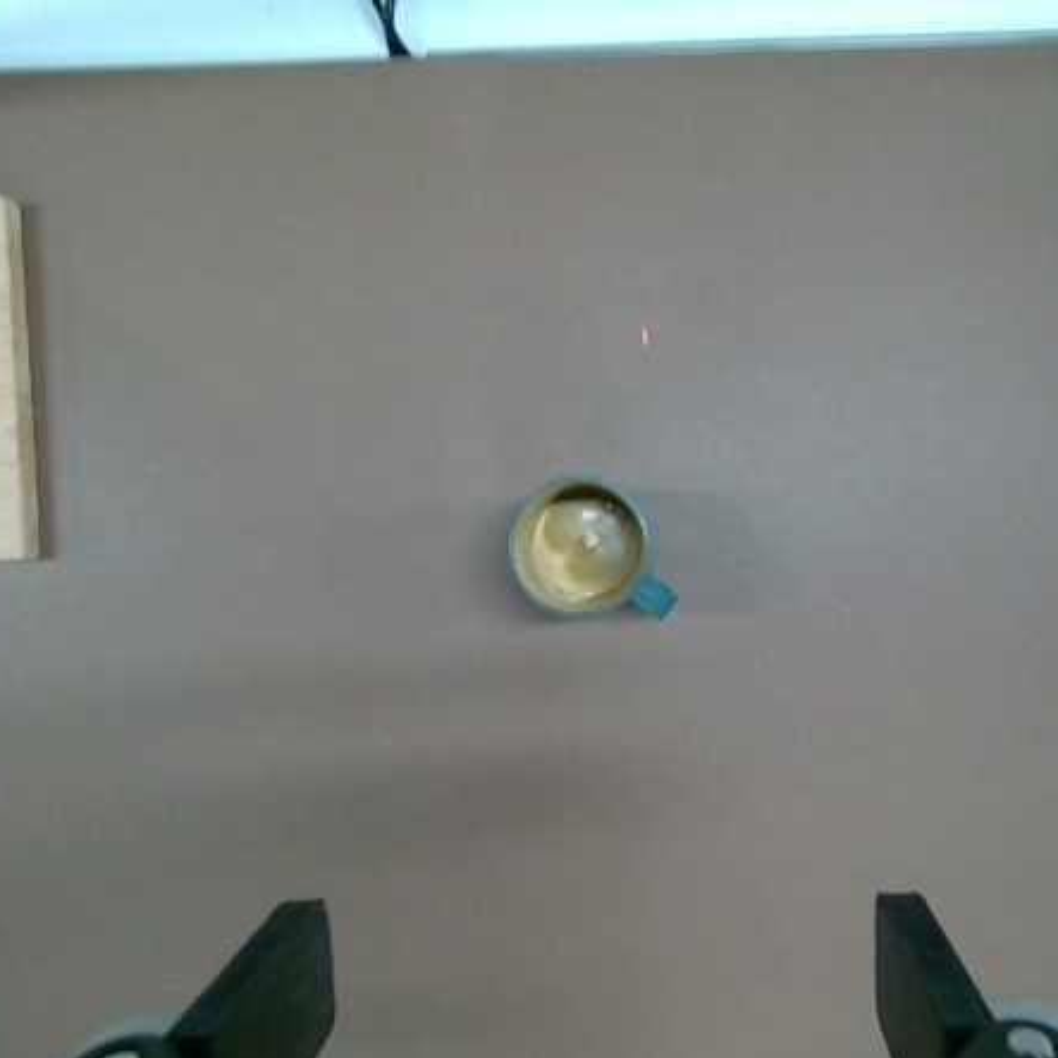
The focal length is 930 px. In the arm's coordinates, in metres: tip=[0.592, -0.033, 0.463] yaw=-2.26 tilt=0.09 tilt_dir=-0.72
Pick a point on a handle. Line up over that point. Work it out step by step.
Handle: at (655, 598)
Where the gripper would land: (641, 649)
Error right in the picture ≈ 0.010 m
Error up in the picture ≈ 0.035 m
Picture right, in the arm's axes = (cos(yaw), sin(yaw)) = (cos(-2.26), sin(-2.26)) = (-0.636, -0.772)
Picture up, in the arm's axes = (-sin(yaw), cos(yaw)) = (0.772, -0.636)
Move = error right × picture right + error up × picture up = 0.010 × (-0.636, -0.772) + 0.035 × (0.772, -0.636) = (0.021, -0.030) m
New position = tip + move = (0.592, -0.033) + (0.021, -0.030) = (0.613, -0.063) m
Length of the move = √(0.021² + (-0.030)²) = 0.037 m
Lined up already (within 0.02 m)? 0.037 ≥ 0.02, so no
